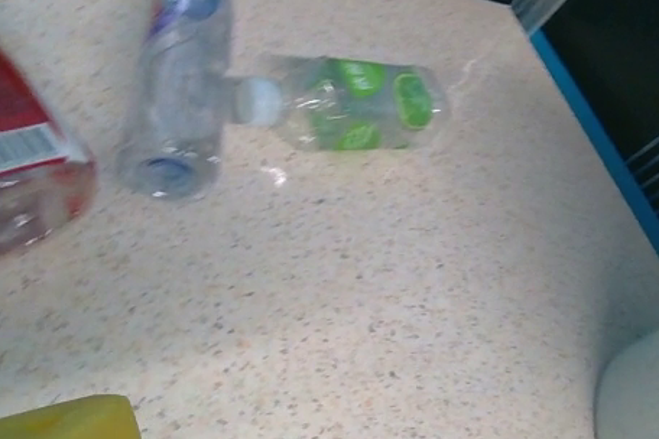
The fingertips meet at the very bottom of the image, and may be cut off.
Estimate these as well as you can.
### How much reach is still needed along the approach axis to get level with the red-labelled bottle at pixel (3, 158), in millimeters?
144 mm

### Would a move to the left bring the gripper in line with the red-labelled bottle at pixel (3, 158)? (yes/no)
Yes

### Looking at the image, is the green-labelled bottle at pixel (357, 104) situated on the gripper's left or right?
Left

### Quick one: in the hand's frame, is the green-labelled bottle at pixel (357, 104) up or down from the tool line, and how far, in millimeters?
Down 32 mm

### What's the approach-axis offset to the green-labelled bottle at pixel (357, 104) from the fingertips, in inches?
12.4 in

